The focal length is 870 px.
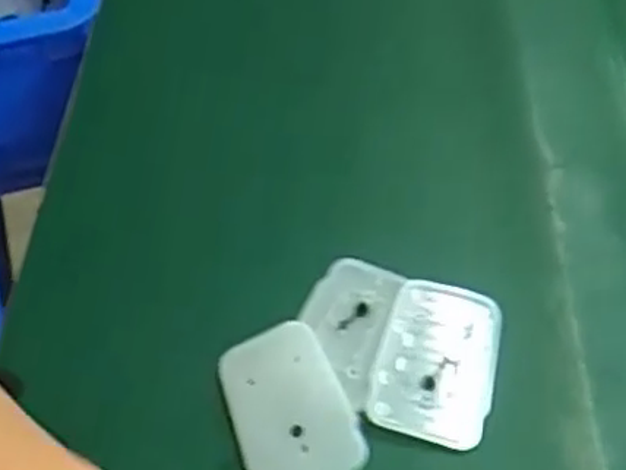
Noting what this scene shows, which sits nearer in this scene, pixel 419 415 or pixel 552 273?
pixel 419 415

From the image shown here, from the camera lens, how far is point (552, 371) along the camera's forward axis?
0.345m

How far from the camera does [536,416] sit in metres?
0.335

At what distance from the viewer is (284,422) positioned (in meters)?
0.341

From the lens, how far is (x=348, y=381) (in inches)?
13.93

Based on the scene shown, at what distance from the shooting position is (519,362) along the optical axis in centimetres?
35.2

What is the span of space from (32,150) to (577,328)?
380mm

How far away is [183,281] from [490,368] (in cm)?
39.6

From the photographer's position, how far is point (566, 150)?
409mm

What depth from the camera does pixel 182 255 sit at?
70.7cm

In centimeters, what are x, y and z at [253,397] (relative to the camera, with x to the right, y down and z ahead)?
(-2.4, 6.4, 35.0)

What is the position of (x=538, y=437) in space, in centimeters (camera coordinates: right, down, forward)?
(8.4, 7.4, 33.0)

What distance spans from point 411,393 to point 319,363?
0.038 metres

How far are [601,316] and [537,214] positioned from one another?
5.9 centimetres

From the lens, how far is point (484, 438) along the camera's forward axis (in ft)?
1.098

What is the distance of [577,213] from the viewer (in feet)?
1.294

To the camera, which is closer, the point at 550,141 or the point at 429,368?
the point at 429,368

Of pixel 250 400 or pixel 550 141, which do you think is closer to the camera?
pixel 250 400

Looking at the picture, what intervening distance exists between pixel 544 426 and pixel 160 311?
447mm

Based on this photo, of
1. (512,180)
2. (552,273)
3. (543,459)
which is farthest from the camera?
(512,180)

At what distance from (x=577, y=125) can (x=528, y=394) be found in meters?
0.140

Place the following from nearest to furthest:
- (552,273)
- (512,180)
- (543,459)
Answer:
(543,459)
(552,273)
(512,180)

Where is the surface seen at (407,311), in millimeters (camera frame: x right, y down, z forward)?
(39, 32, 369)
